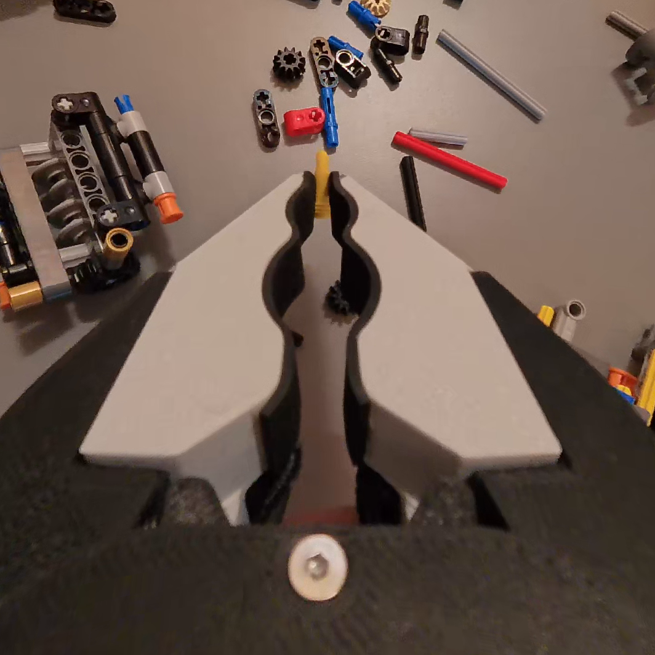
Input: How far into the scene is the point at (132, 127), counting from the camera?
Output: 154 millimeters
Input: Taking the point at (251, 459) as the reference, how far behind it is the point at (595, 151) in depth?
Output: 120 millimeters
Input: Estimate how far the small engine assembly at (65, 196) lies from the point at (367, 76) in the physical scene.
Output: 121 millimeters
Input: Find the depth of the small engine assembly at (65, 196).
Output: 162 millimeters
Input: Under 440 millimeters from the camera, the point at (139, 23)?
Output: yep
